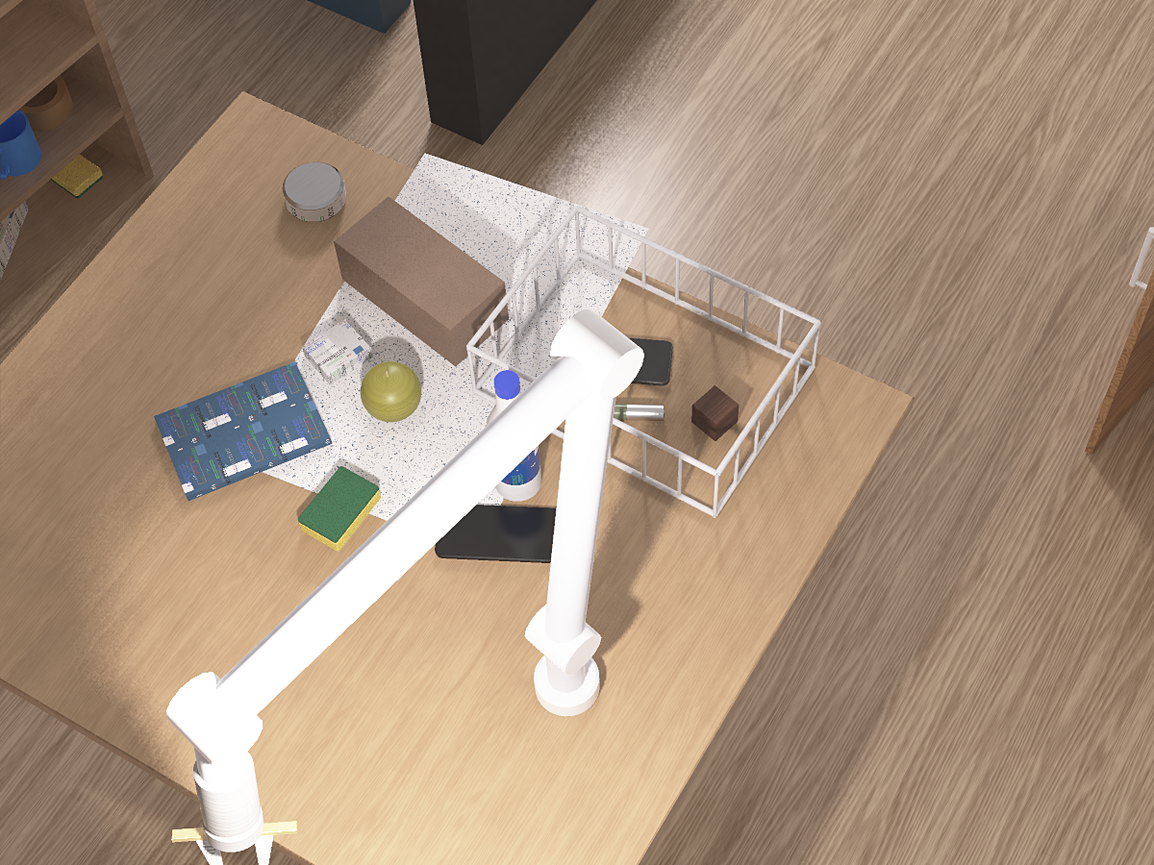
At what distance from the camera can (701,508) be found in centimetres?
236.9

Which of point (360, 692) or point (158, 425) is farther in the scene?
point (158, 425)

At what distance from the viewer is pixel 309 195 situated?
2.615m

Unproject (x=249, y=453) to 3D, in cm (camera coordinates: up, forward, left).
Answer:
(-2.6, 242.9, 41.8)

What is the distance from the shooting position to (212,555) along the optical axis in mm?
2366

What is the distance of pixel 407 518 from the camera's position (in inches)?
67.19

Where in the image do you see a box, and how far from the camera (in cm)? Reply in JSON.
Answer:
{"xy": [420, 279], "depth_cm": 247.2}

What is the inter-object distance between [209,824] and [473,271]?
3.038 feet

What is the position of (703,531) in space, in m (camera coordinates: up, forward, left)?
(-0.122, 2.362, -0.157)

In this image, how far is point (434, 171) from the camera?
2675 mm

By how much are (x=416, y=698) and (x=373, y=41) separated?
6.191 feet

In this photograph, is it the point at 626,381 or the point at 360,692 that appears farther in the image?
the point at 360,692

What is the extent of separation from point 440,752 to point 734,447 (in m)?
0.503

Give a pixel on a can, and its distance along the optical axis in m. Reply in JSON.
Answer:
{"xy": [314, 191], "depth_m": 2.618}

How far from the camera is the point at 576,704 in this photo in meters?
2.211

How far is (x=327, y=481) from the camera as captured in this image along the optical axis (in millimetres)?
2383

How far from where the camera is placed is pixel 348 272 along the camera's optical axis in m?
2.546

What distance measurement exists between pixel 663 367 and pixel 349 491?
439mm

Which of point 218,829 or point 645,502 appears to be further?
point 645,502
